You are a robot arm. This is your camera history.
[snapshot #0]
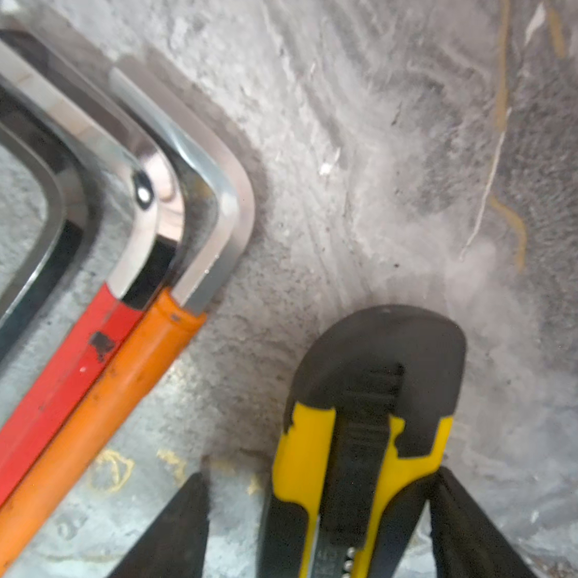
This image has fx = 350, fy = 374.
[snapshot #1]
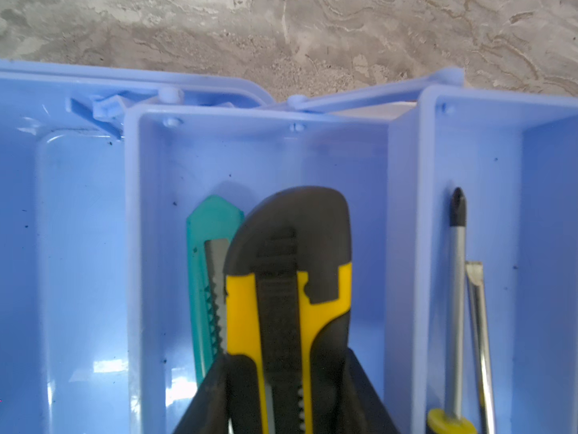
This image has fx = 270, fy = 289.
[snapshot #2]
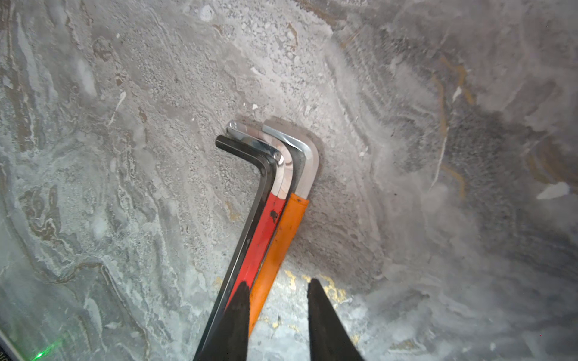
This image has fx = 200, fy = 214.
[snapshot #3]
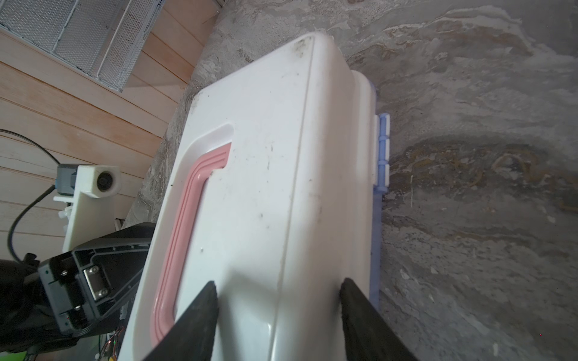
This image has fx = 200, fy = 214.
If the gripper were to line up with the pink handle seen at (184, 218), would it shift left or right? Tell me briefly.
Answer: Left.
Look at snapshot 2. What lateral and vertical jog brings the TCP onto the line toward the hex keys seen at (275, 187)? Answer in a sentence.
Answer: The move is 0.1 centimeters right and 2.8 centimeters up.
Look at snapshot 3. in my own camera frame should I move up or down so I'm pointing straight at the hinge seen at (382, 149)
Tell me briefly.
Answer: Needs to go up.
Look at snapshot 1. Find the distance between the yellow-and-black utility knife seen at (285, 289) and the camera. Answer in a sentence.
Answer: The yellow-and-black utility knife seen at (285, 289) sits about 7.3 centimeters away.
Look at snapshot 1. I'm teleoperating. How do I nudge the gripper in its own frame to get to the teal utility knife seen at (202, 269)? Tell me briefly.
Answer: 2.7 centimeters left, 2.2 centimeters up and 2.3 centimeters forward.
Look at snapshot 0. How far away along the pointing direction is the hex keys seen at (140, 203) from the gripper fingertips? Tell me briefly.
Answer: The hex keys seen at (140, 203): 1.1 centimeters.
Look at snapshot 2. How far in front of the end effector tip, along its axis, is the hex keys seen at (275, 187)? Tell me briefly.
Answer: Roughly 4.4 centimeters.
